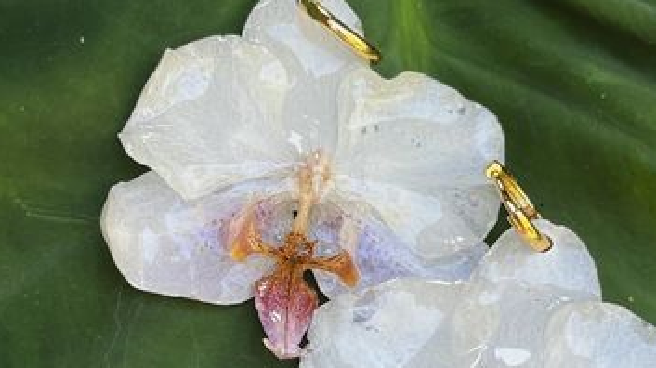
> At what distance from the camera does the pink orchid lip at (285, 277) appear?
about 11.1 inches
> Could you estimate how far the spot at (571, 302) is from the camera?
about 10.9 inches
> Distance of the gold clasp at (517, 207) from the lens?
about 11.0 inches
> how far away is the spot at (359, 277) from the camera in this shot
about 11.2 inches
> Measure how far the pink orchid lip at (285, 277) and the spot at (476, 6) are from each other.
about 1.9 inches
